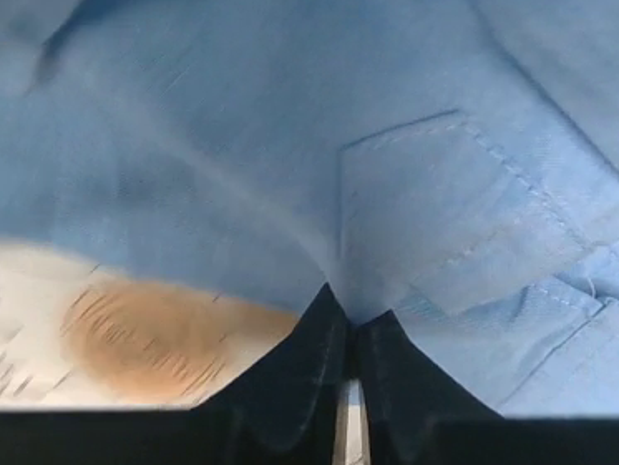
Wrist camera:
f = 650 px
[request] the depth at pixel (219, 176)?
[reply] 5.5 inches
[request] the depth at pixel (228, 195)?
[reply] 5.6 inches
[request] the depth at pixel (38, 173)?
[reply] 5.5 inches
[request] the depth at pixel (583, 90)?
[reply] 5.0 inches
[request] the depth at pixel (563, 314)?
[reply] 6.1 inches
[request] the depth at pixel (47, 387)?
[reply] 6.8 inches
